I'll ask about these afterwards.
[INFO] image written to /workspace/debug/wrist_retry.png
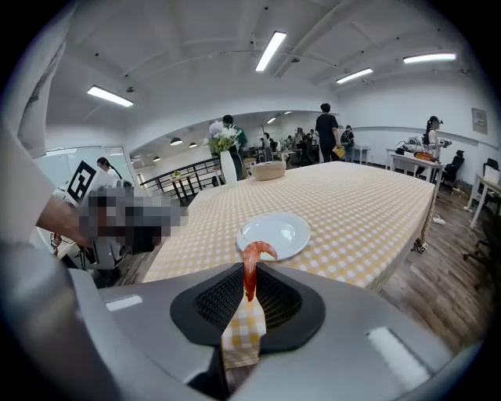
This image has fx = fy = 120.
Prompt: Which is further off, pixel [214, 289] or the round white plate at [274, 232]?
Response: The round white plate at [274, 232] is deeper.

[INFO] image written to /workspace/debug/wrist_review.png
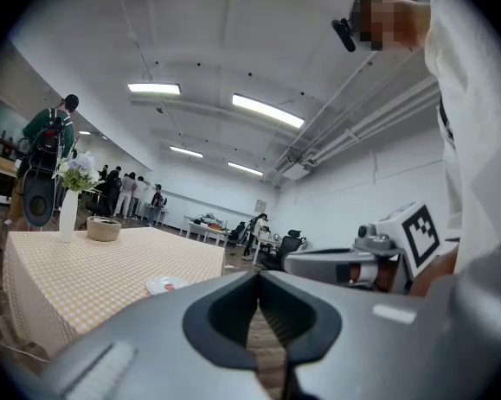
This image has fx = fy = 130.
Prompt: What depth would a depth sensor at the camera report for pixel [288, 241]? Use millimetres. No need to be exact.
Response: Pixel [288, 241] sits about 2629 millimetres away.

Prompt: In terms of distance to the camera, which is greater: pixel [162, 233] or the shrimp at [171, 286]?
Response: Pixel [162, 233].

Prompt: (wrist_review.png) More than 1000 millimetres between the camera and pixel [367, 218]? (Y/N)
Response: Y

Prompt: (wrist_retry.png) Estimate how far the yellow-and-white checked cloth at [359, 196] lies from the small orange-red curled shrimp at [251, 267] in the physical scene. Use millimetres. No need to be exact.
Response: Looks like 420 millimetres.

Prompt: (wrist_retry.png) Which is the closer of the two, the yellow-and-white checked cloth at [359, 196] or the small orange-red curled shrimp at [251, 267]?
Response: It looks like the small orange-red curled shrimp is nearer.

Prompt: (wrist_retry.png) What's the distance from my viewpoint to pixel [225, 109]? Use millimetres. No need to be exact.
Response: 2912 millimetres or so.

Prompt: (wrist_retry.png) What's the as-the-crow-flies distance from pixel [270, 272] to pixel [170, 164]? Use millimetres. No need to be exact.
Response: My estimate is 5735 millimetres.

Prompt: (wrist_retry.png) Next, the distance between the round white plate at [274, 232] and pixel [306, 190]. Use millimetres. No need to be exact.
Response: 275 millimetres

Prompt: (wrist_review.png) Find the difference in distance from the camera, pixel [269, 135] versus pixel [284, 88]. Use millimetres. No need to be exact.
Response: 1055 millimetres more distance.

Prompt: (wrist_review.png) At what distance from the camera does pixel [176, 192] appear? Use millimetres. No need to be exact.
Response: Roughly 5085 millimetres.

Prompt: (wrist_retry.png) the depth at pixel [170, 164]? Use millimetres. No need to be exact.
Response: Close to 4351 millimetres.

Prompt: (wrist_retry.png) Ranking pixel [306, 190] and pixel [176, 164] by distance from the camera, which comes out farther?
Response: Pixel [176, 164] lies farther out.

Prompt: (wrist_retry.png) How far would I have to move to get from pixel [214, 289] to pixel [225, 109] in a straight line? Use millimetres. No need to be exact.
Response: 4066 millimetres or so.

